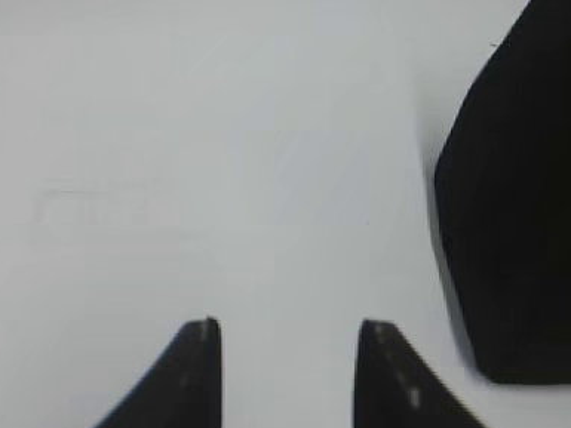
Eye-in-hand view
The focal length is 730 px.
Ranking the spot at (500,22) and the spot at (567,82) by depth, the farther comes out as the spot at (500,22).
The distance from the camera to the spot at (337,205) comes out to 0.475 metres.
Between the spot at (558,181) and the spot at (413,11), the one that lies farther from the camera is the spot at (413,11).
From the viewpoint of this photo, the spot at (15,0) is 0.600 metres away.
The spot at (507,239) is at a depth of 0.379 metres.
